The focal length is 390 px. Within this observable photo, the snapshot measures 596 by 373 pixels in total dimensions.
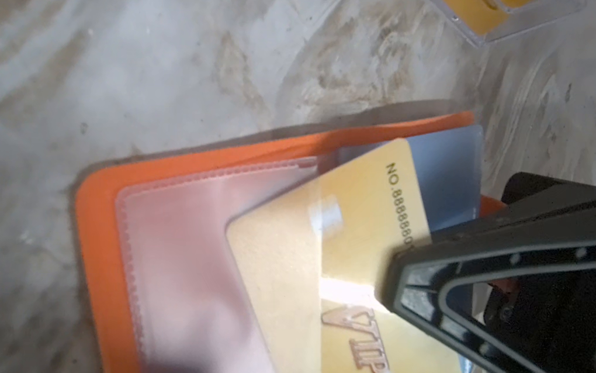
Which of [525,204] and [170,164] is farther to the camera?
[525,204]

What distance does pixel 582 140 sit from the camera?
0.916 feet

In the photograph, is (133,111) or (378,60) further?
(378,60)

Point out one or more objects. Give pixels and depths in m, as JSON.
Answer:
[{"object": "gold card", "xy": [345, 305], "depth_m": 0.115}]

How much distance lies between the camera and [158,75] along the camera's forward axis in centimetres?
8.2

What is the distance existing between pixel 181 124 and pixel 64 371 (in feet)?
0.183

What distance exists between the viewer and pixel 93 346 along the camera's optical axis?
0.248ft

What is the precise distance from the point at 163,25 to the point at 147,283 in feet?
0.173

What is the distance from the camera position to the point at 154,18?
0.265ft

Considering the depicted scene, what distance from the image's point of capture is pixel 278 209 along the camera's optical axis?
0.102m

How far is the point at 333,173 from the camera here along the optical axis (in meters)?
0.110

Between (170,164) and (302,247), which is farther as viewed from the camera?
(302,247)

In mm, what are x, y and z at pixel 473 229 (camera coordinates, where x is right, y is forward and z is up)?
(49, 129, -12)

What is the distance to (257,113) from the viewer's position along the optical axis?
0.337 feet

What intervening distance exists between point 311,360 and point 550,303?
8.3 cm

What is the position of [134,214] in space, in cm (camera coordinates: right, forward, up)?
(-3.5, 7.8, -0.6)

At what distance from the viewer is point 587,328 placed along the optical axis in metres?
0.132

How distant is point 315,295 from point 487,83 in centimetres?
12.6
